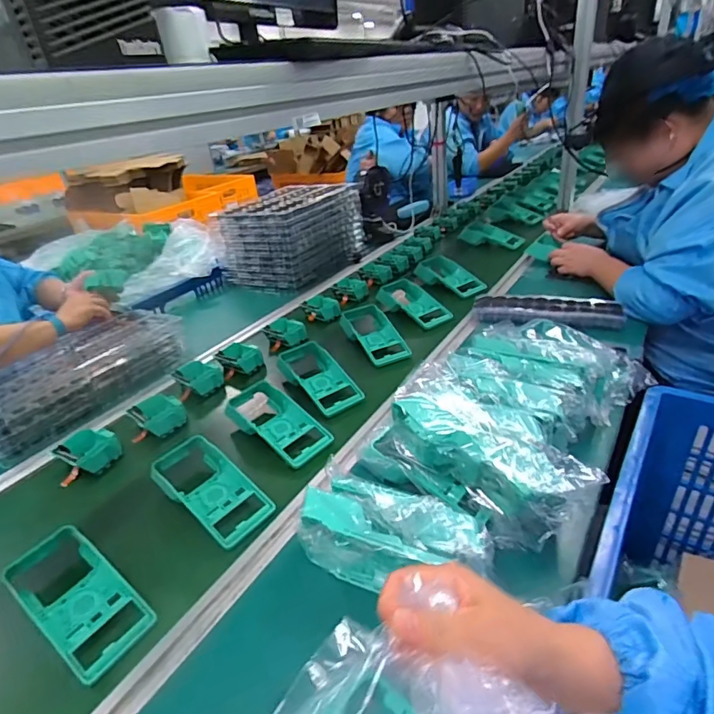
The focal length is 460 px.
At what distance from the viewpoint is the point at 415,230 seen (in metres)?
1.612

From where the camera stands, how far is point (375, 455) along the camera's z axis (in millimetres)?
608

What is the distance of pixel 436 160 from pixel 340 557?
1.651 m

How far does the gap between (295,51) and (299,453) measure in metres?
0.505

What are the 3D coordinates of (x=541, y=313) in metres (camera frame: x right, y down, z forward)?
(0.374, -0.089, 0.939)

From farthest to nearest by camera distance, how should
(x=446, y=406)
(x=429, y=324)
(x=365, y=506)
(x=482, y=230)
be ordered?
(x=482, y=230), (x=429, y=324), (x=446, y=406), (x=365, y=506)

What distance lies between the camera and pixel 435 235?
159.1 centimetres

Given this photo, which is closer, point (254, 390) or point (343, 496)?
point (343, 496)

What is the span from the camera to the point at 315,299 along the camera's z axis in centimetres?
113.0

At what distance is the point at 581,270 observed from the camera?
1155mm

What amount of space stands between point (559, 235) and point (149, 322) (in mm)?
1081

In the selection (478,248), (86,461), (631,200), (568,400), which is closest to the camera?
(568,400)

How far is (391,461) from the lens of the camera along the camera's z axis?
59.0 centimetres

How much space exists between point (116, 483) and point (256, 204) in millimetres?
913

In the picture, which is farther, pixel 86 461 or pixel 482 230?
pixel 482 230

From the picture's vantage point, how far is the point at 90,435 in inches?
29.53

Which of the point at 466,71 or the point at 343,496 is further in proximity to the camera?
the point at 466,71

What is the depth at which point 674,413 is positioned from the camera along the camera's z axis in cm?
69.4

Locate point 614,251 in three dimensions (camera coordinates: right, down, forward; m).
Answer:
(0.653, -0.268, 1.175)

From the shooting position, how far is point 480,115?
2.540m

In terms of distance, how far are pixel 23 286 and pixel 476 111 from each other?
93.28 inches

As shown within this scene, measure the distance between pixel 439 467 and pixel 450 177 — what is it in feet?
5.545

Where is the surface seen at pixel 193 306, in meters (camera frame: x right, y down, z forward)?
(-0.472, -0.146, 1.338)
